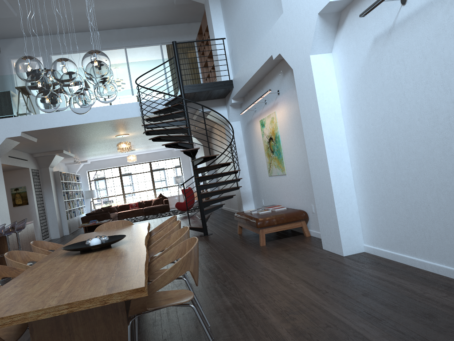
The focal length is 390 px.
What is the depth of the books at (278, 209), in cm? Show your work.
Opposite edges: (271, 210), (286, 207)
Real size ~ 27.6 cm
Apparent size = sqrt((286 - 271)**2 + (210 - 207)**2) = 15 px
Depth = focal length * real size / apparent size = 390 * 27.6 / 15 = 717.6 cm
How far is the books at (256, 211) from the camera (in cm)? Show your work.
Opposite edges: (250, 212), (263, 209)
Real size ~ 25.8 cm
Apparent size = sqrt((263 - 250)**2 + (212 - 209)**2) = 13 px
Depth = focal length * real size / apparent size = 390 * 25.8 / 13 = 774.0 cm
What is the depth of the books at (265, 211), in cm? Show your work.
Opposite edges: (257, 212), (271, 210)
Real size ~ 26.0 cm
Apparent size = sqrt((271 - 257)**2 + (212 - 210)**2) = 14 px
Depth = focal length * real size / apparent size = 390 * 26.0 / 14 = 724.3 cm
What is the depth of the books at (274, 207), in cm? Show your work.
Opposite edges: (265, 209), (283, 207)
Real size ~ 35.3 cm
Apparent size = sqrt((283 - 265)**2 + (209 - 207)**2) = 18 px
Depth = focal length * real size / apparent size = 390 * 35.3 / 18 = 764.8 cm
